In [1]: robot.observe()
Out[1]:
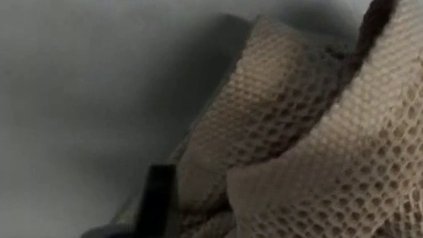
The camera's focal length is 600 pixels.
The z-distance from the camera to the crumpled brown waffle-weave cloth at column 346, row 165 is 7.8 inches.
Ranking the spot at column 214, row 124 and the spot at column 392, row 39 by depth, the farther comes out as the spot at column 214, row 124.
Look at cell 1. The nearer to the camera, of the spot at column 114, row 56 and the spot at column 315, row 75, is the spot at column 315, row 75.
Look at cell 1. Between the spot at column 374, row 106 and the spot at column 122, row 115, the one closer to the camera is the spot at column 374, row 106.
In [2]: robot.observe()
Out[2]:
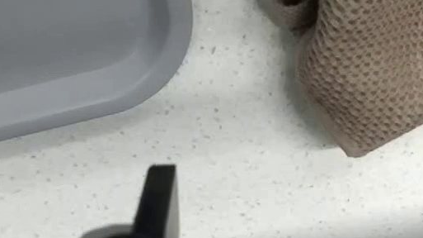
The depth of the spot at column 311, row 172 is 15.4 inches.
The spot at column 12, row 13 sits 12.0 inches from the camera.
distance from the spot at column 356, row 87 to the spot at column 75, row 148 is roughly 6.6 inches
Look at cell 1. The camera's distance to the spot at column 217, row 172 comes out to 9.3 inches.
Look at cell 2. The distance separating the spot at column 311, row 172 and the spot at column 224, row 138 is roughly 2.6 inches.
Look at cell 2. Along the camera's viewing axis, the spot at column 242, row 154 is 14.8 inches out.
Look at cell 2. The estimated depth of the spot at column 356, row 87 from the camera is 12.0 inches.
